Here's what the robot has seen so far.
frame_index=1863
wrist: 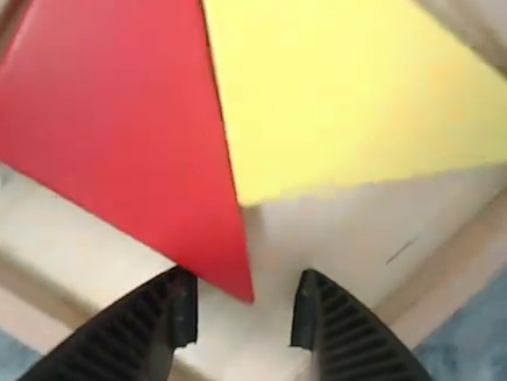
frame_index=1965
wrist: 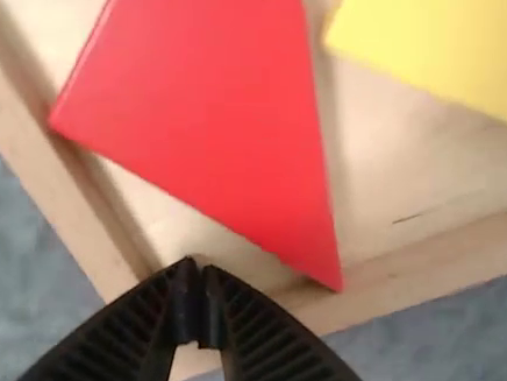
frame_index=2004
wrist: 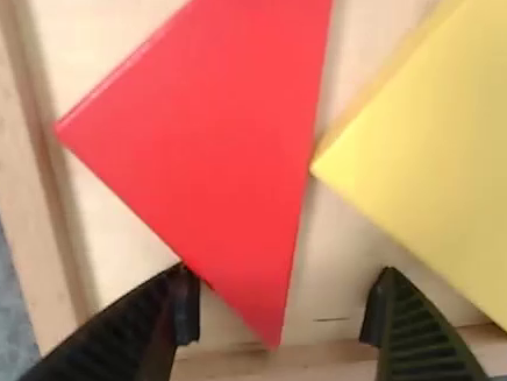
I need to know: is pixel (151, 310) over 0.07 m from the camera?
Yes
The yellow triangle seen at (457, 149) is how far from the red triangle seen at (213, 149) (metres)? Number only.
0.054
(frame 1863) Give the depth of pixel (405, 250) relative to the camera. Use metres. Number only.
0.141
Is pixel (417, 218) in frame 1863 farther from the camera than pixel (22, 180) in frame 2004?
Yes
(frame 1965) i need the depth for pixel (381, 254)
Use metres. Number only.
0.134
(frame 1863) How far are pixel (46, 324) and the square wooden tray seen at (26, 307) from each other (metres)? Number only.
0.007
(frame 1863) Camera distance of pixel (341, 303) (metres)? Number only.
0.113
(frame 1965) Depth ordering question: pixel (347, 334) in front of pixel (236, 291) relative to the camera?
No
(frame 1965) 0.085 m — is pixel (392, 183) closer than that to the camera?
No
